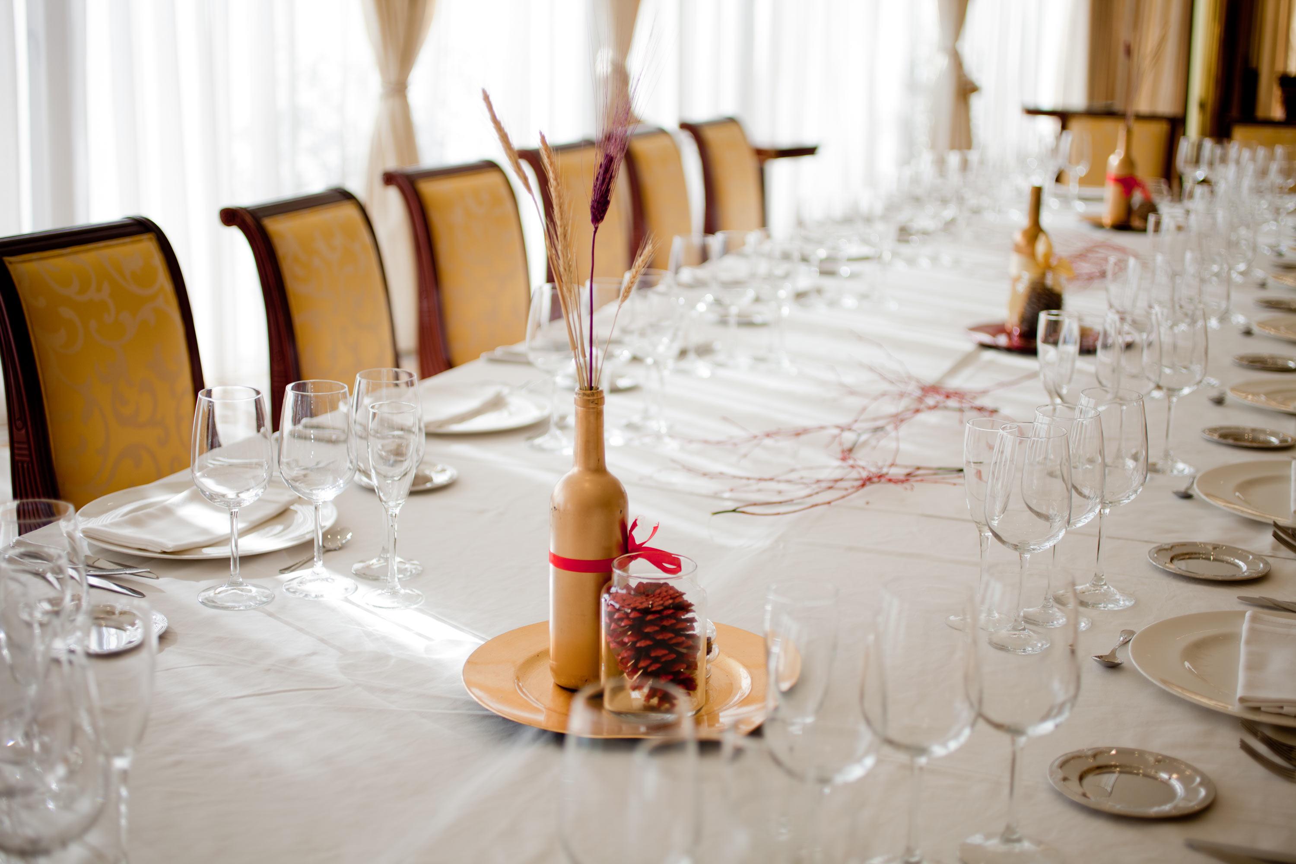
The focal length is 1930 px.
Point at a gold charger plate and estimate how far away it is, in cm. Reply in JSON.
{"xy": [550, 703], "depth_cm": 176.8}
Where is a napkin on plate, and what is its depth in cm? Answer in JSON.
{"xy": [185, 521], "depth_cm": 215.3}
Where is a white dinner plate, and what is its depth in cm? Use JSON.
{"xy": [248, 538], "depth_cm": 213.9}
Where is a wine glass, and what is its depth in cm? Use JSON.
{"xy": [1027, 509], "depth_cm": 188.5}
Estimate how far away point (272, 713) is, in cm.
177.9
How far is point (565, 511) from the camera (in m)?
1.75
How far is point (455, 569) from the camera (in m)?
2.10
